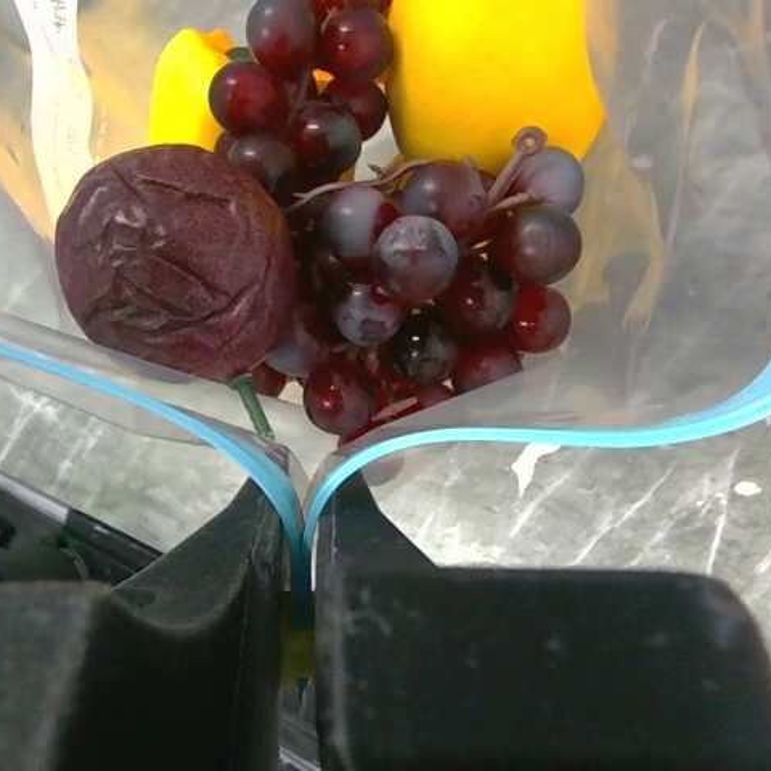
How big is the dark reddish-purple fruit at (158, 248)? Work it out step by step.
Actual span ≈ 5.3 cm
Edges: (59, 215), (295, 295)
Span in pixels = sqrt((295 - 59)^2 + (295 - 215)^2) = 249 px
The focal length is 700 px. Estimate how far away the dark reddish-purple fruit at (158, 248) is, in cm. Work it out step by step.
Distance from the camera = focal length * actual span / span in pixels = 700 * 5.3 / 249 = 14.9 cm
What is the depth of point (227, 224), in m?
0.147
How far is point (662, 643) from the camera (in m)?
0.032
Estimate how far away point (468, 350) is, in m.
0.188
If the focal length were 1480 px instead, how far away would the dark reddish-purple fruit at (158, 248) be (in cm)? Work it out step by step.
Distance from the camera = focal length * actual span / span in pixels = 1480 * 5.3 / 249 = 31.5 cm
